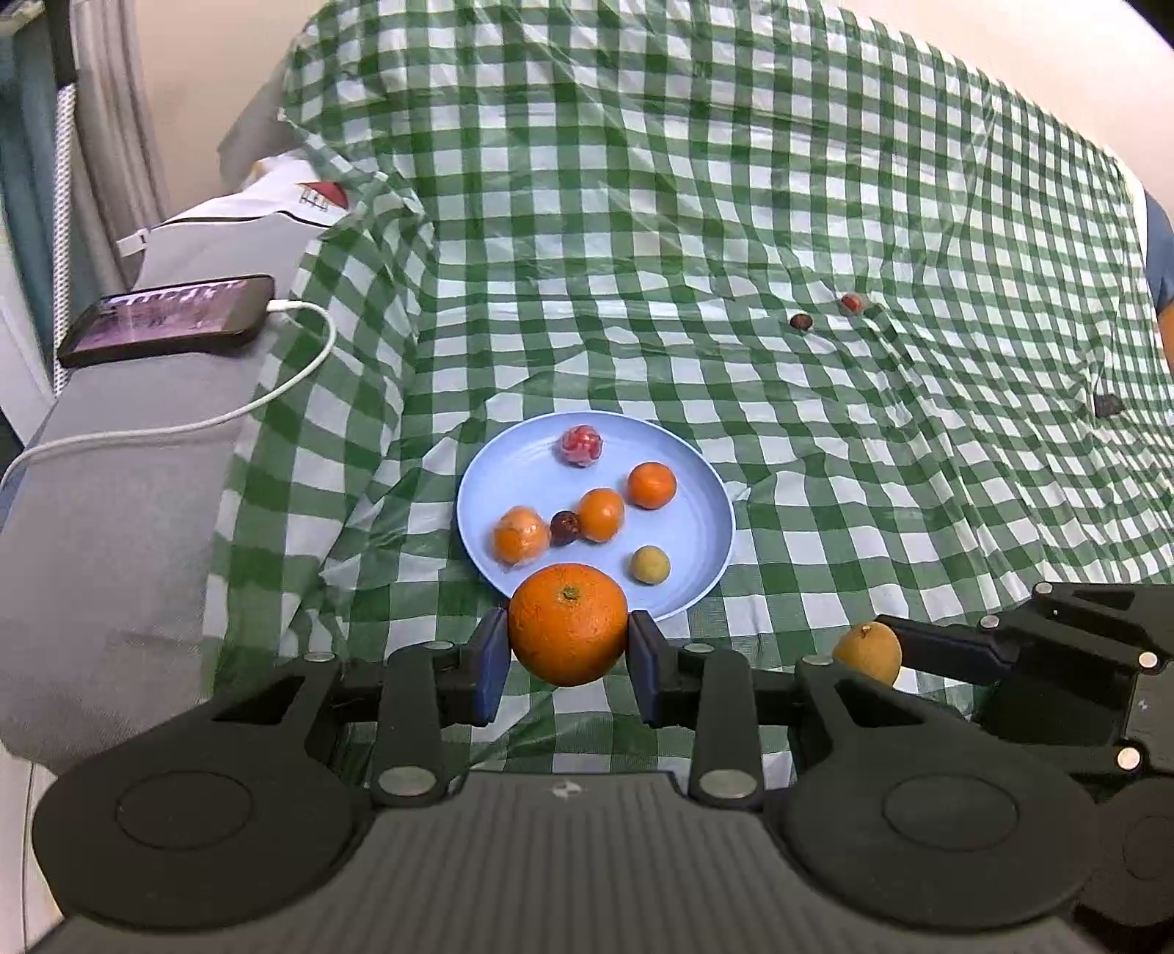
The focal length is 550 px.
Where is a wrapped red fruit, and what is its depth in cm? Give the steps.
Pixel: (582, 446)
Edges: (561, 436), (600, 455)
Apparent size = sqrt((600 - 561)^2 + (455 - 436)^2) = 43 px
Real size ≈ 3.5 cm
Distance from the camera = focal length * real size / apparent size = 550 * 3.5 / 43 = 44.8 cm
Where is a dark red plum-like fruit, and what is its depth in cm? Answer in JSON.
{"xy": [563, 527], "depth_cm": 37.6}
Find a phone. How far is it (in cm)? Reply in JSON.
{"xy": [169, 320], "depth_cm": 27.3}
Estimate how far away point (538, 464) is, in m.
0.43
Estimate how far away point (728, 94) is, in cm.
55.7
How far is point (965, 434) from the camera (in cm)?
51.2
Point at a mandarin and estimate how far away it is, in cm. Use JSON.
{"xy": [567, 624], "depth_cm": 14.0}
